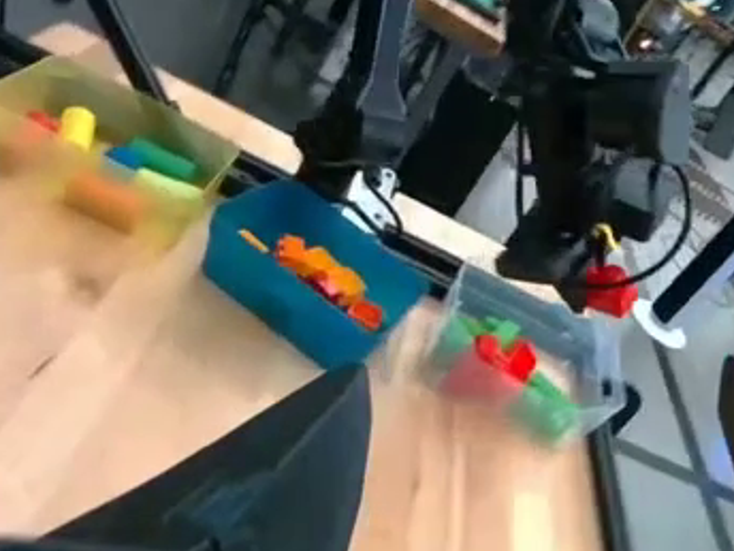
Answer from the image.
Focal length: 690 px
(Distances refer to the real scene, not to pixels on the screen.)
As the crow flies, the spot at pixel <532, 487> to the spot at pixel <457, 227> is 0.412 meters.
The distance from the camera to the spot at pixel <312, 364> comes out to 0.638 meters.
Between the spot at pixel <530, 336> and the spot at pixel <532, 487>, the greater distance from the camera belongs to the spot at pixel <530, 336>.
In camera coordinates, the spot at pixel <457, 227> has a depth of 0.951 meters.
